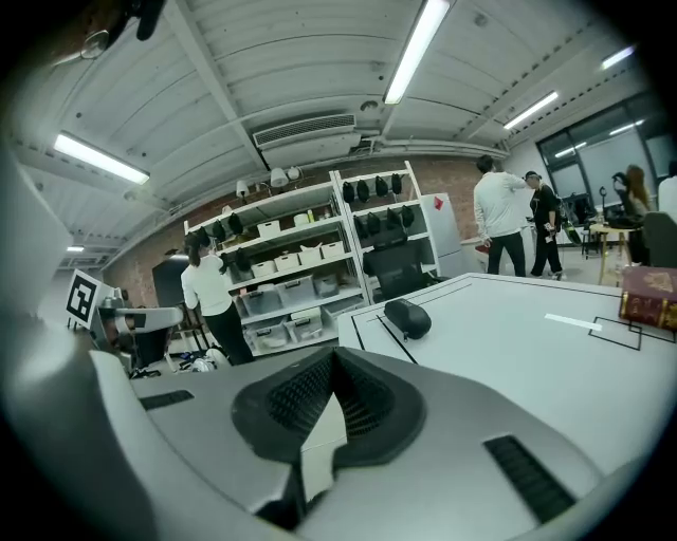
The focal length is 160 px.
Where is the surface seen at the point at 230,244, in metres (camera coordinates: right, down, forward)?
(-1.280, -0.281, 1.684)

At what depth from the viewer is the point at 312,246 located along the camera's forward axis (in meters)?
2.35

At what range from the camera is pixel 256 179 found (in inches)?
86.06

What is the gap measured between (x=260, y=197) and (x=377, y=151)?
2012mm

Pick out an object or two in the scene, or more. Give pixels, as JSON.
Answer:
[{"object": "glasses case", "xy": [407, 318]}]

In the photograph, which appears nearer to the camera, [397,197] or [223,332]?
[223,332]

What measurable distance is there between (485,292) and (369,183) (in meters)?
1.92

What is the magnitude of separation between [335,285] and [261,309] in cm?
91.4

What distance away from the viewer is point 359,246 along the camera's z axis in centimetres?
176.5

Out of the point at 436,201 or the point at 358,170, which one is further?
the point at 358,170

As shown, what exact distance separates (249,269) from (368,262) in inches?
52.50

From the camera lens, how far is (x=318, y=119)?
1.54m

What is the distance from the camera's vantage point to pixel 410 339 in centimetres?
29.8

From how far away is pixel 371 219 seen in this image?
1.70 meters

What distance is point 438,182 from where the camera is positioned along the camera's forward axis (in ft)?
8.45

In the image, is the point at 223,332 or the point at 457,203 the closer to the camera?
the point at 223,332

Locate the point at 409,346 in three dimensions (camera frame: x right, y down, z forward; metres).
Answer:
(0.142, 0.153, 0.277)

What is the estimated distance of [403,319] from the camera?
307mm
